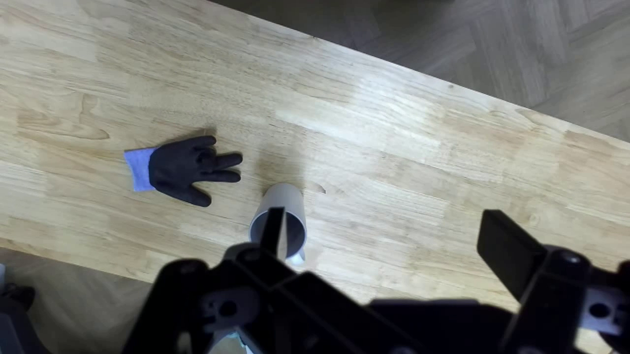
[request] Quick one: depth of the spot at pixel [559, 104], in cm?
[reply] Roughly 128.6 centimeters.
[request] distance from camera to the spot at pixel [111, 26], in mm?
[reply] Roughly 541 millimeters.
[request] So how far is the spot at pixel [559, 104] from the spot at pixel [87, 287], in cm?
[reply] Roughly 196.6 centimeters.
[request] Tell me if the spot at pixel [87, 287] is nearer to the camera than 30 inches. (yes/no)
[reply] No.
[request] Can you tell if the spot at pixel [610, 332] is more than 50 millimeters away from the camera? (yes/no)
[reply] Yes.
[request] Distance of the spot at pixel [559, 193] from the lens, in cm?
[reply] Roughly 64.2 centimeters.
